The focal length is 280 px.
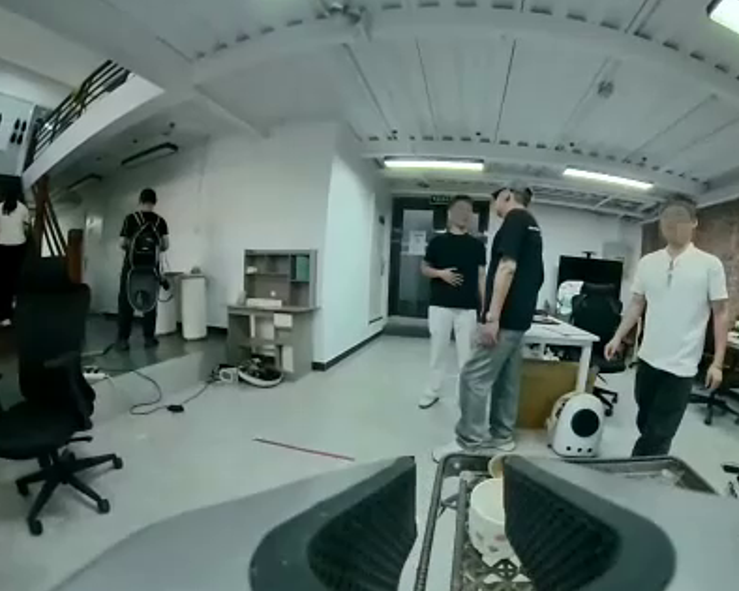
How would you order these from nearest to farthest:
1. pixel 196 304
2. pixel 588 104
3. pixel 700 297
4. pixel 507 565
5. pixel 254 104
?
pixel 507 565, pixel 700 297, pixel 588 104, pixel 254 104, pixel 196 304

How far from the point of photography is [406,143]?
343.7 cm

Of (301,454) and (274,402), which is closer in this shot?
(301,454)

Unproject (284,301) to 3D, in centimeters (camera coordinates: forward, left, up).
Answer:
(314.6, 92.3, -5.5)

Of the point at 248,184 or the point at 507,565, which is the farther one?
the point at 248,184

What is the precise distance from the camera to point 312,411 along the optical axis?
7.066 ft

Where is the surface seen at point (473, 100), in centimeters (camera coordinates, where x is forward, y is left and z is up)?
(234.4, -88.9, 192.9)

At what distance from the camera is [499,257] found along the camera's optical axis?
132.7cm

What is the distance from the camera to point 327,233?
3.068 m

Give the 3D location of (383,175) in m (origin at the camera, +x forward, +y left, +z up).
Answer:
(4.574, -0.168, 1.979)

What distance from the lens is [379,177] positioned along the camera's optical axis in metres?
4.483

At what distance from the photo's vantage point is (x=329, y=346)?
3.212 m

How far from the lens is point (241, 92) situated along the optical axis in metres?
2.584

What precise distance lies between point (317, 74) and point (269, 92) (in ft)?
2.023

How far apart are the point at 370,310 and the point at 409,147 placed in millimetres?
2472

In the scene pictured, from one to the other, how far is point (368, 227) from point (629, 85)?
3.533 meters

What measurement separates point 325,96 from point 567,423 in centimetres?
349.8

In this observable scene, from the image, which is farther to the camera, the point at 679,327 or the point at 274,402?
the point at 274,402

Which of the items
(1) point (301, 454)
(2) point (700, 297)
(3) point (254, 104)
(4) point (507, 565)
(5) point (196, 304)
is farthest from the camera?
(5) point (196, 304)

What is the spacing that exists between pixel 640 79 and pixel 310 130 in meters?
3.227

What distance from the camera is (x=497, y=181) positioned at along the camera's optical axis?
12.510 feet

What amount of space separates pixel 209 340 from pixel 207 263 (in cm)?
95.3

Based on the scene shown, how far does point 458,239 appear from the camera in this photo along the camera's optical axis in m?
2.051
